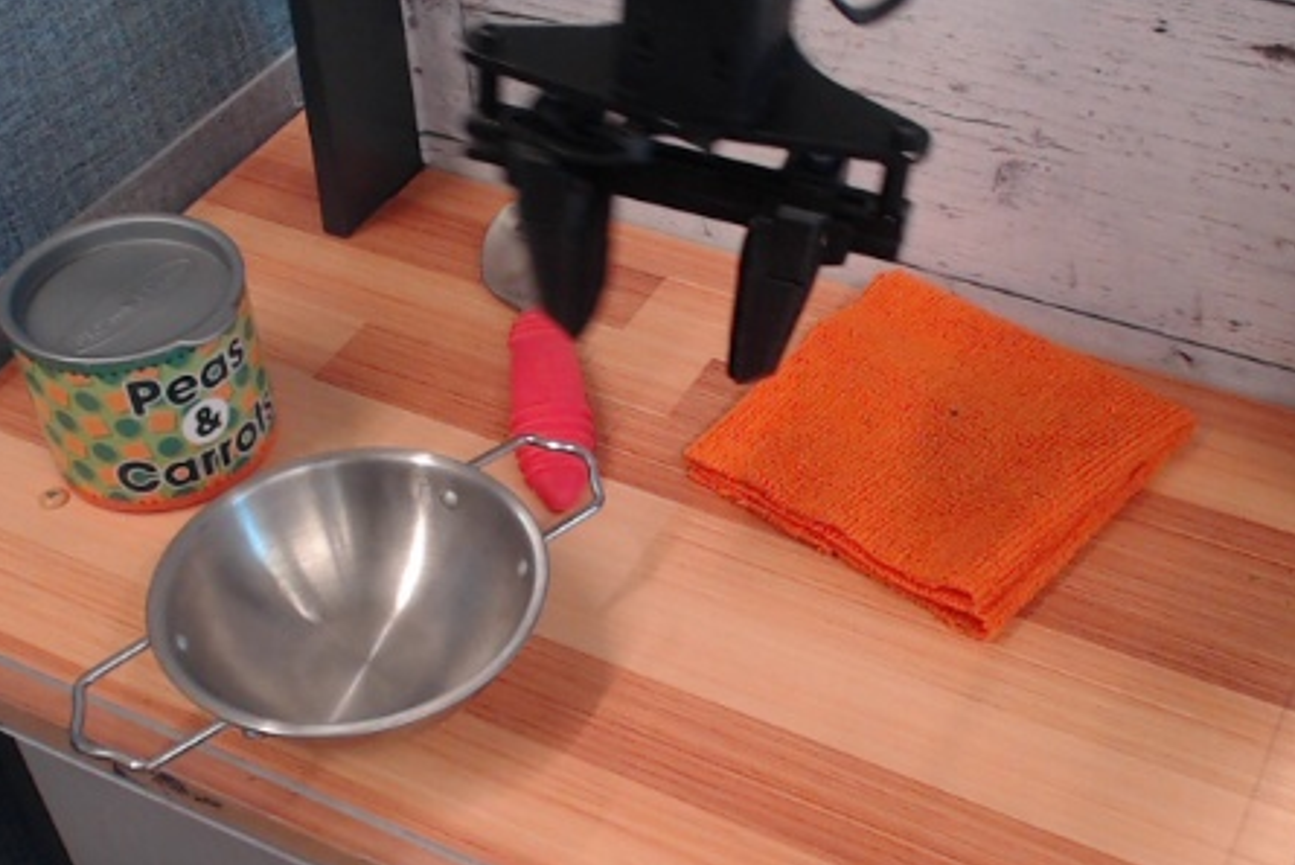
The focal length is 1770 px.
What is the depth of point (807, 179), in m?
0.378
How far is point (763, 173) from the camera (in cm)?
38.8
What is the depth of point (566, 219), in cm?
39.3
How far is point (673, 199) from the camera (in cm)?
39.3
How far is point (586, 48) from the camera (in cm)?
38.4
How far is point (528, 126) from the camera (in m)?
0.387
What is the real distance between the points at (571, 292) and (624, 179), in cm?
3.1
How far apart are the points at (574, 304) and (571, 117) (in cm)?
4.7
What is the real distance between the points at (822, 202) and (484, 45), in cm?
8.1
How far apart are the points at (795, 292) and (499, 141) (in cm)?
7.5
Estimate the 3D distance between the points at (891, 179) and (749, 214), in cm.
3.3
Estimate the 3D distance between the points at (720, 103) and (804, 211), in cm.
2.9
